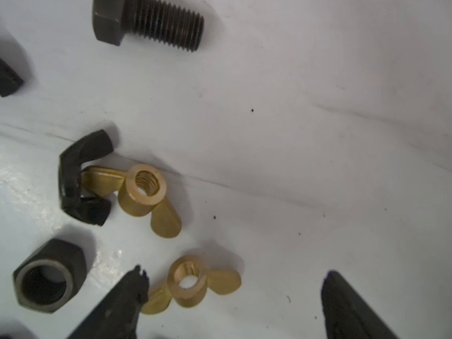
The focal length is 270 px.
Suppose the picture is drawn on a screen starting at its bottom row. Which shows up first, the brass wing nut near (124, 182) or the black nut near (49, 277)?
the black nut
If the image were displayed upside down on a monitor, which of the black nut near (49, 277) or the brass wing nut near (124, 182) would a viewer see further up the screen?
the black nut
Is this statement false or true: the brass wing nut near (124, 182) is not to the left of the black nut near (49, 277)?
true
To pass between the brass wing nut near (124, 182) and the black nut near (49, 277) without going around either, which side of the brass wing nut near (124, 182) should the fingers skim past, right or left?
left
